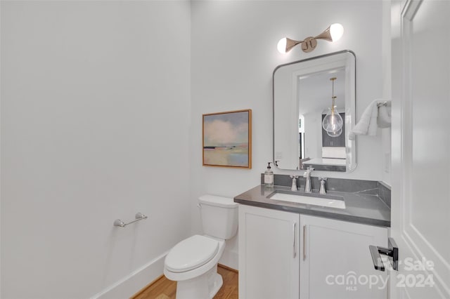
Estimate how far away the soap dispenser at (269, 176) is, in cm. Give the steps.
Opposite edges: (268, 162), (268, 187)
Physical size ≈ 21.6 cm
Apparent size = 187 − 162 = 25 px
Focal length ≈ 200 px
Distance from the camera = focal length × physical size / apparent size = 200 × 21.6 / 25 = 172.8 cm
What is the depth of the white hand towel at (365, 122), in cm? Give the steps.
Opposite edges: (381, 99), (354, 140)
Physical size ≈ 26.4 cm
Apparent size = √((381 − 354)² + (140 − 99)²) = 49 px
Distance from the camera = focal length × physical size / apparent size = 200 × 26.4 / 49 = 107.8 cm
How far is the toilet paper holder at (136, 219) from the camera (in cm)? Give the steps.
Opposite edges: (113, 225), (146, 215)
Physical size ≈ 26.2 cm
Apparent size = √((146 − 113)² + (225 − 215)²) = 34 px
Distance from the camera = focal length × physical size / apparent size = 200 × 26.2 / 34 = 154.1 cm
